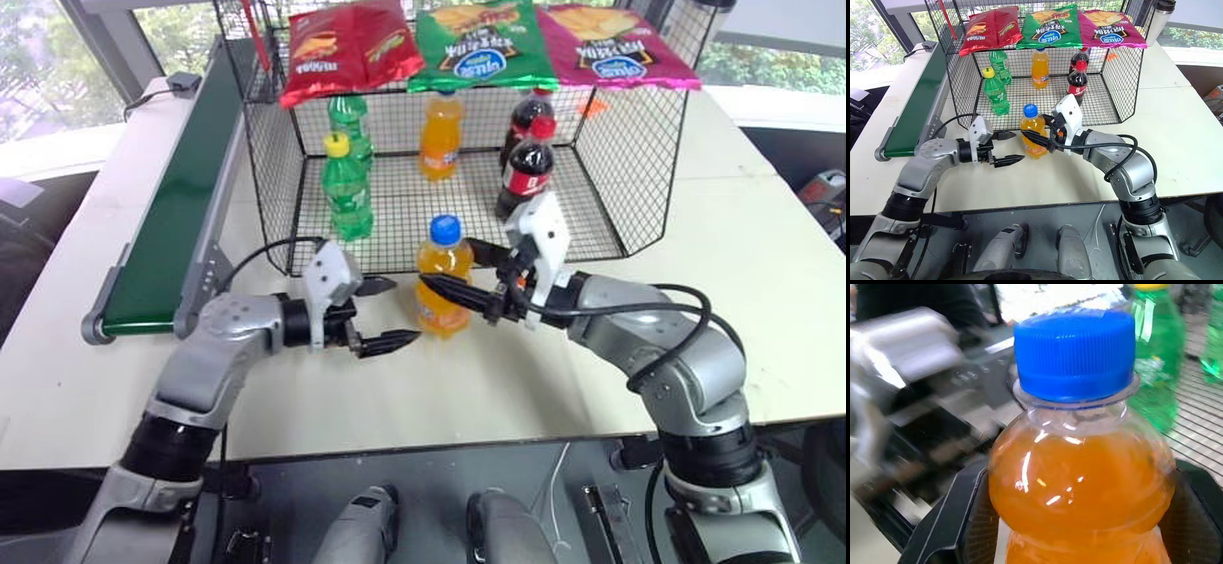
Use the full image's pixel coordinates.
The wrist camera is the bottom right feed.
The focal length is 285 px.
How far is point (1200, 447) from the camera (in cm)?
27.7
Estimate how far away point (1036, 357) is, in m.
0.060
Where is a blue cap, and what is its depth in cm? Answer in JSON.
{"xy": [1074, 351], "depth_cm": 5.7}
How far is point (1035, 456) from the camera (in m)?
0.072
